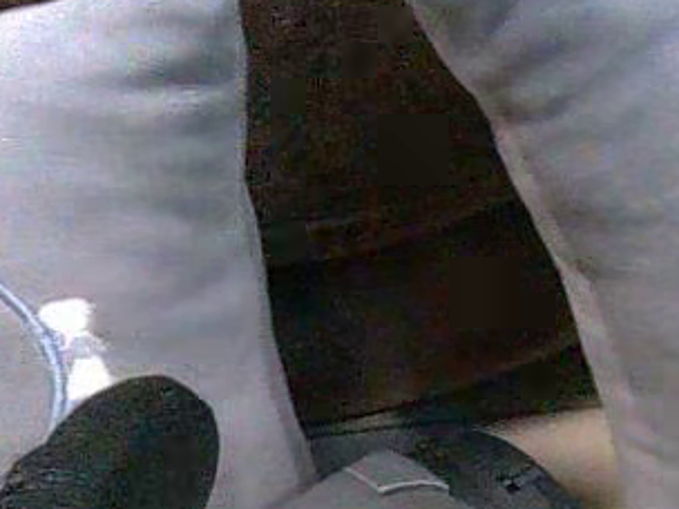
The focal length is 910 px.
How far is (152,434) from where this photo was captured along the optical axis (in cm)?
8.4

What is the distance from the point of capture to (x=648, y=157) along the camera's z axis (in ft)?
0.843

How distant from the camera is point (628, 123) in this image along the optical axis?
253 mm

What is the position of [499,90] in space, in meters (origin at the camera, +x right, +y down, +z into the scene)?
(0.046, -0.046, 0.266)

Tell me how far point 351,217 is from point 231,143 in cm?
15.0

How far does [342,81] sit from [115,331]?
0.468ft

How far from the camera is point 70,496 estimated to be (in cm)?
7.1

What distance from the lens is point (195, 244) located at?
0.900 feet

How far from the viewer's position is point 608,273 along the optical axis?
0.297m

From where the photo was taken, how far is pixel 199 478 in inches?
3.83

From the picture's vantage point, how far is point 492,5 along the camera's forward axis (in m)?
0.243

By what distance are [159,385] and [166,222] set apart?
17.8cm

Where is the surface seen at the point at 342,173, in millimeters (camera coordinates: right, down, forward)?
(2, -34, 395)

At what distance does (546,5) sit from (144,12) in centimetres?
10.6

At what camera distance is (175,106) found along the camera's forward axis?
0.261m

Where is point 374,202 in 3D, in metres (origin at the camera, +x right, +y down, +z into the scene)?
(0.016, -0.023, 0.414)

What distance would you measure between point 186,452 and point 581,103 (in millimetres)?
192
